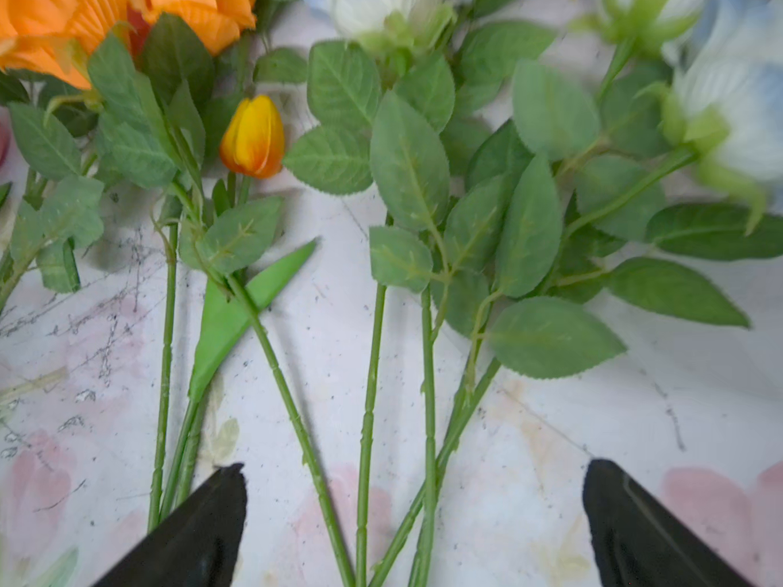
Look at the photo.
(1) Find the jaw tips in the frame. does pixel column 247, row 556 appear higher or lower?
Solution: Pixel column 247, row 556 is lower in the frame.
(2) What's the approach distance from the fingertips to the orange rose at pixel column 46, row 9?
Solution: About 6.5 in, forward only.
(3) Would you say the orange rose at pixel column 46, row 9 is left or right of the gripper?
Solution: Should be left.
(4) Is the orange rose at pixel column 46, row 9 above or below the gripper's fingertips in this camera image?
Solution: The orange rose at pixel column 46, row 9 appears above the gripper's fingertips in the camera image.
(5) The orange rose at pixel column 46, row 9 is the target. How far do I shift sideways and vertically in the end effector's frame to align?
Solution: The gripper should go 7.4 in left and 4.3 in up.
